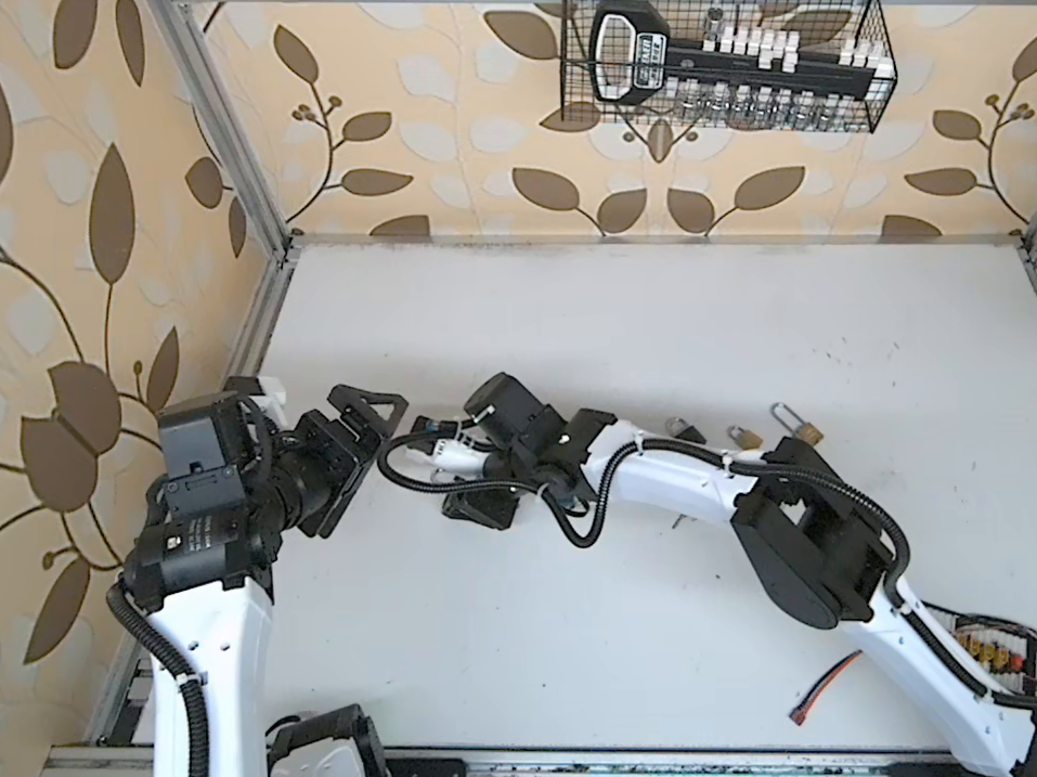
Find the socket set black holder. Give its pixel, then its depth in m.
(753, 65), 0.839 m
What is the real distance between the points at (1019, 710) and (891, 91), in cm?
60.1
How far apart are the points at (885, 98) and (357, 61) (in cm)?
65.6
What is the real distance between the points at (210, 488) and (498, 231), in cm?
76.2
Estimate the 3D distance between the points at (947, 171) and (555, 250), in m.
0.59
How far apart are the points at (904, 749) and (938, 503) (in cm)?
28.2
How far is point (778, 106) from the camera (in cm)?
89.8
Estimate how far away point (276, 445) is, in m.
0.65
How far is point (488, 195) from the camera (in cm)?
121.1
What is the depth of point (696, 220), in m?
1.24
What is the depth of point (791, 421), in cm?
102.5
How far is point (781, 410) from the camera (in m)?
1.03
